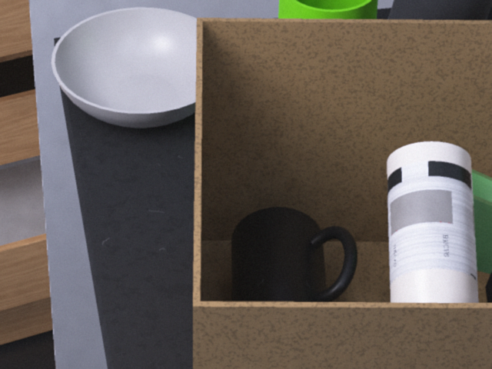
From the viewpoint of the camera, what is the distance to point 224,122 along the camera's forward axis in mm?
1317

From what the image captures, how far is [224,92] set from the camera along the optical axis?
1.299 metres

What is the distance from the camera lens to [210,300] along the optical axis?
134.5cm

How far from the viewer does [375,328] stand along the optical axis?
1.046m

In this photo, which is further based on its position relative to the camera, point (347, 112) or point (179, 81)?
point (179, 81)

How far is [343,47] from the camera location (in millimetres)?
1273

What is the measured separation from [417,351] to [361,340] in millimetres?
36

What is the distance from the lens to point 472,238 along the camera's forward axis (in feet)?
3.817

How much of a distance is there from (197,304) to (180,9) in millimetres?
880

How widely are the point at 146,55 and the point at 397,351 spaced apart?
23.21 inches

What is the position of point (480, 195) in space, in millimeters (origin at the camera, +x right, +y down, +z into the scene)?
(178, 8, 1307)

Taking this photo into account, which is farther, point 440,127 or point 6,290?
point 6,290

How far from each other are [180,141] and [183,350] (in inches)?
9.90

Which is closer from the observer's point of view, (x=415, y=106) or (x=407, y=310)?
(x=407, y=310)

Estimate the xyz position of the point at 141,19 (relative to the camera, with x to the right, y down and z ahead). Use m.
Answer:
(-0.096, -0.151, 1.573)

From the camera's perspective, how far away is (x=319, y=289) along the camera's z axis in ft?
4.165

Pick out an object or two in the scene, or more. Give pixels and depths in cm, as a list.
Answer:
- bottle [431, 224]: 115.2 cm

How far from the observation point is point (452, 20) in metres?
1.263
